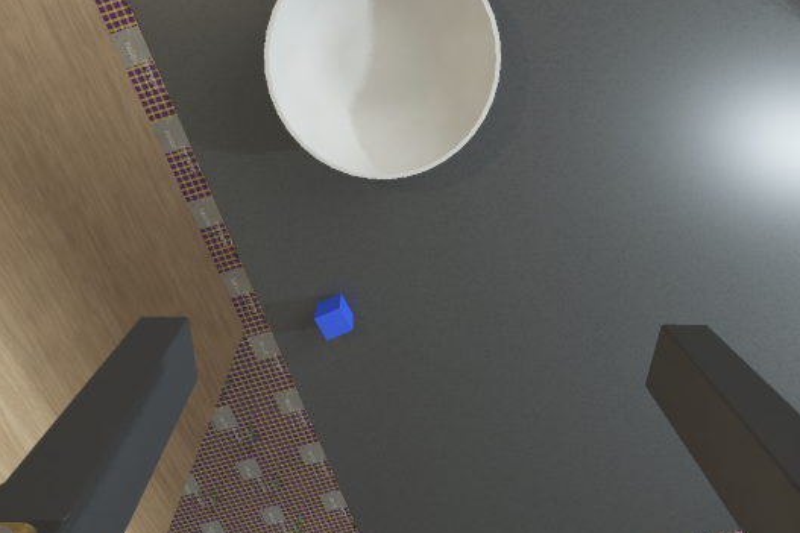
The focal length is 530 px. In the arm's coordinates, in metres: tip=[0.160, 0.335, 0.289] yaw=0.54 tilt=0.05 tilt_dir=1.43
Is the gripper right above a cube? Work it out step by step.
Cube: pixel (334, 316)
Spot straight below the gripper: (382, 103)
Gap right in the image ~ -0.037 m
Gap up in the image ~ -0.170 m
Image right, in the arm's axes = (cos(yaw), sin(yaw)) = (cos(0.54), sin(0.54)) = (0.858, 0.514)
Image up, in the arm's axes = (-sin(yaw), cos(yaw)) = (-0.514, 0.858)
Move = gap right * image right + gap up * image up = -0.037 * (0.858, 0.514) + (-0.170) * (-0.514, 0.858) = (0.056, -0.165) m
New position = tip + move = (0.160, 0.335) + (0.056, -0.165) = (0.216, 0.170) m
Distance to move = sqrt(0.056**2 + (-0.165)**2) = 0.174 m
Lined up (within 0.02 m)? 0.174 >= 0.02, so no
